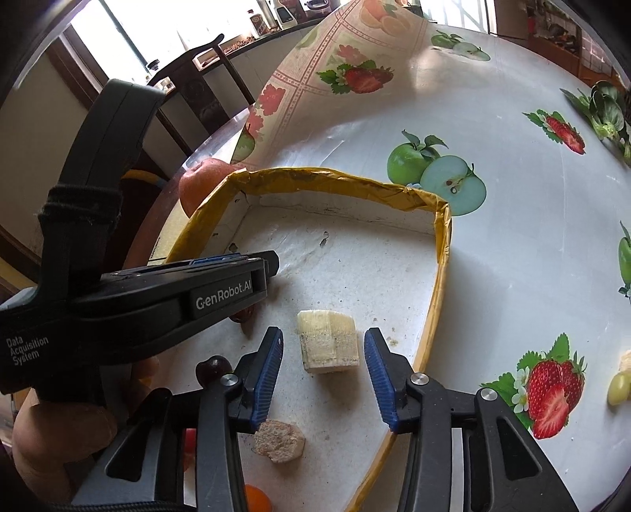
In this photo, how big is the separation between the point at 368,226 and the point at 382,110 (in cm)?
14.6

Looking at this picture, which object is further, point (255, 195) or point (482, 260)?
point (255, 195)

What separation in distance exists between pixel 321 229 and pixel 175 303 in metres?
0.143

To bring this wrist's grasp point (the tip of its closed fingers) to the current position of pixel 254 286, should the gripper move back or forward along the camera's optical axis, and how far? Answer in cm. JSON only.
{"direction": "back", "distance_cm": 3.2}

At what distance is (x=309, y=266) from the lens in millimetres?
183

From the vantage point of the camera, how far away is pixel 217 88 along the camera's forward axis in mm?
761

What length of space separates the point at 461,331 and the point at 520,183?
0.139 metres

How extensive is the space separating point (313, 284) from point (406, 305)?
2.63 inches

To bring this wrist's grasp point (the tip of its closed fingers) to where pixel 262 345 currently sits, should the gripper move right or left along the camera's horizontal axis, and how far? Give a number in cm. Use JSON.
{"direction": "left", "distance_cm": 2.8}

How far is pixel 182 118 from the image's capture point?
76.8 centimetres

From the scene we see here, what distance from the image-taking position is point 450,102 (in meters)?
0.184

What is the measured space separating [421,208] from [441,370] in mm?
104

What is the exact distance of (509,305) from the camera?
0.418 feet

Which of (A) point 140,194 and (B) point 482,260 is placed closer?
(B) point 482,260

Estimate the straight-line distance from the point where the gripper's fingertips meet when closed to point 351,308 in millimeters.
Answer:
37

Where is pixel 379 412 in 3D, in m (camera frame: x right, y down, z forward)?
(0.034, 0.084, 0.123)

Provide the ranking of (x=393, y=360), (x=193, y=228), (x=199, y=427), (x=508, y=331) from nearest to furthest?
1. (x=199, y=427)
2. (x=393, y=360)
3. (x=508, y=331)
4. (x=193, y=228)

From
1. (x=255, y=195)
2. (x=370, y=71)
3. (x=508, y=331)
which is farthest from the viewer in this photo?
(x=370, y=71)

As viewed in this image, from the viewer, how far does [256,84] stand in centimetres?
86.6

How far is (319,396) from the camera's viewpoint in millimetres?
139

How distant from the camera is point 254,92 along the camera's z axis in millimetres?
889

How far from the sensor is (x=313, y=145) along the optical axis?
0.236 m

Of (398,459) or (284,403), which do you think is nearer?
(398,459)

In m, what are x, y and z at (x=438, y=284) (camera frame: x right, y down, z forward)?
(0.058, 0.007, 0.112)

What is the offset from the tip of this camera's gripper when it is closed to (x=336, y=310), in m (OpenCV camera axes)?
(0.008, -0.010, 0.032)

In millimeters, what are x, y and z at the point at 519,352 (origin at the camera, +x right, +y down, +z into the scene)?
(129, 53, 113)

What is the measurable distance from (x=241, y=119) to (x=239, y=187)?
392 mm
